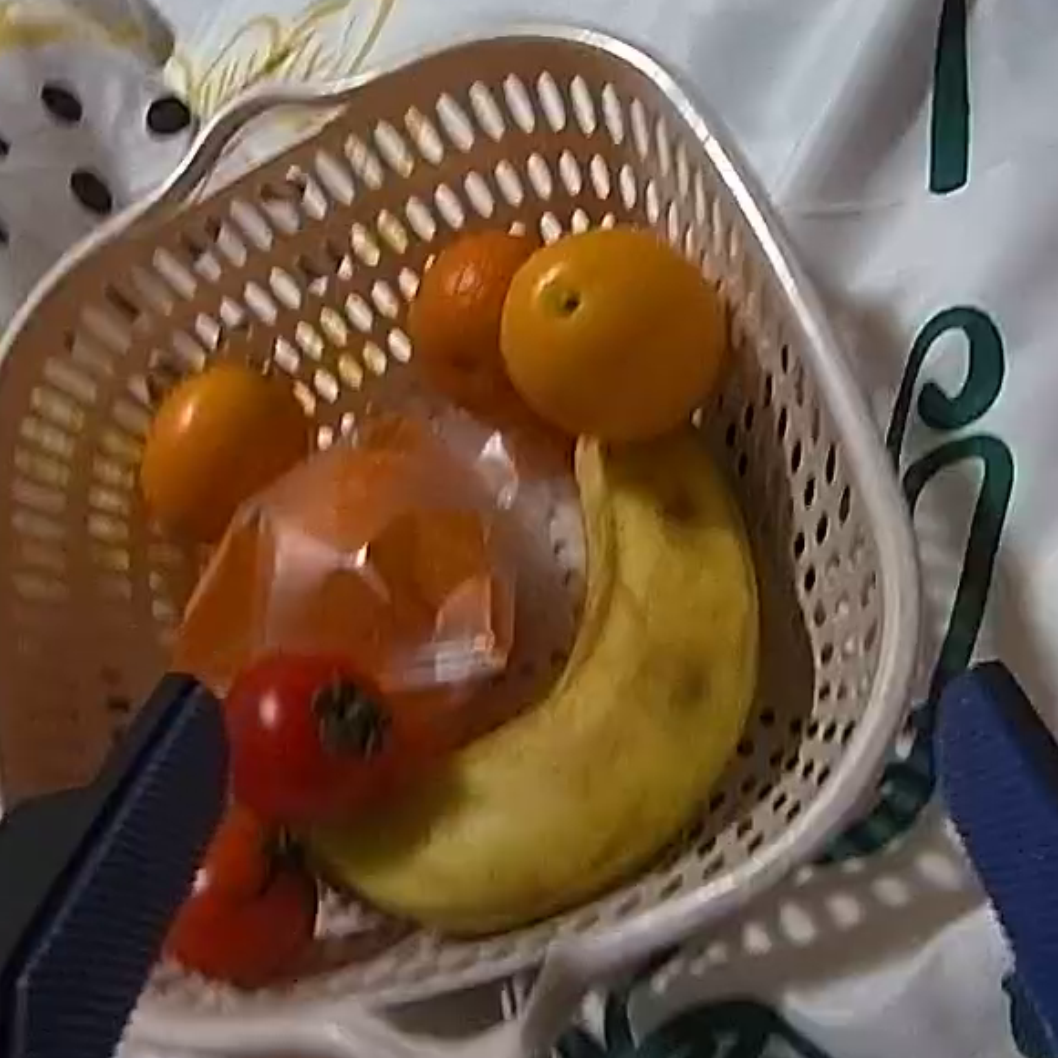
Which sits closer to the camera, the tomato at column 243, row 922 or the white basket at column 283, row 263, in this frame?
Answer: The tomato.
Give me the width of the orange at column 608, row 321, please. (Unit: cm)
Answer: It's about 3.8 cm across.
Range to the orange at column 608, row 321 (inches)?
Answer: Roughly 7.3 in.
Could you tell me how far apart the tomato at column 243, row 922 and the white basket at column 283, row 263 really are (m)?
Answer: I'd say 0.136 m.
